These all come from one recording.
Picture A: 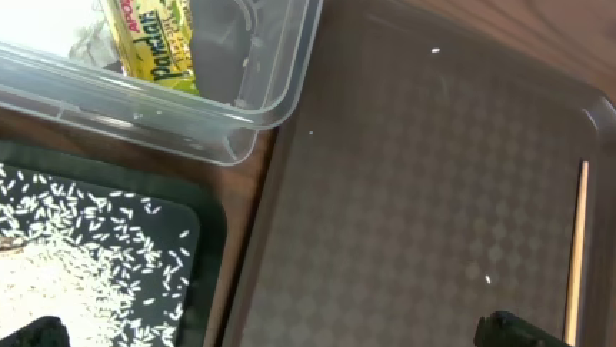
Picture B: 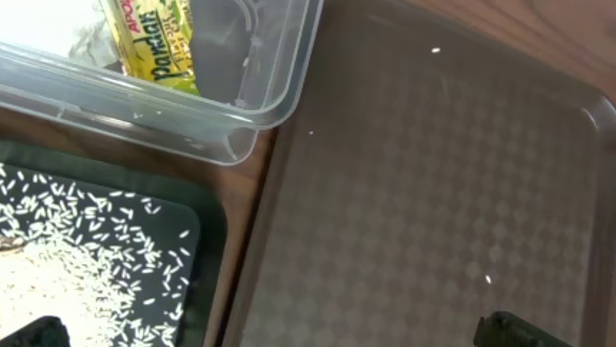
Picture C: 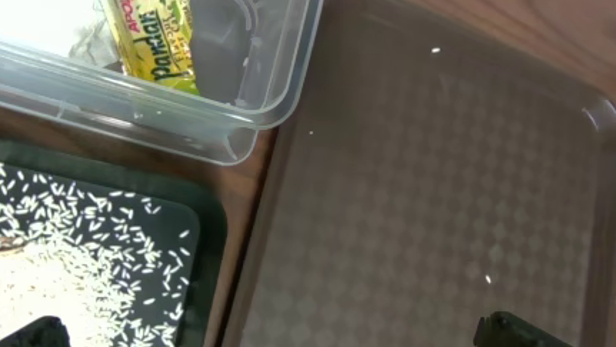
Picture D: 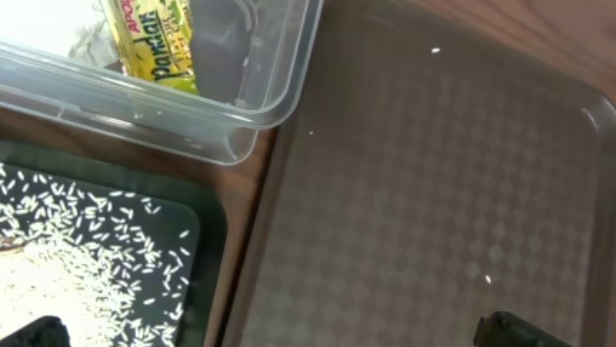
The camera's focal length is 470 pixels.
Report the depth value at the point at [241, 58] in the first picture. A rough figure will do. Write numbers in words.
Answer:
Thirty-two centimetres.
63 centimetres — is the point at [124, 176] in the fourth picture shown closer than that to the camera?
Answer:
Yes.
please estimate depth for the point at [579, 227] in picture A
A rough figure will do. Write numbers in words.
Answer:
Forty centimetres.
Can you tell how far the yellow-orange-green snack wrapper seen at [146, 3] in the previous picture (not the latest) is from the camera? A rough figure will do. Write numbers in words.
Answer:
Twenty-seven centimetres.
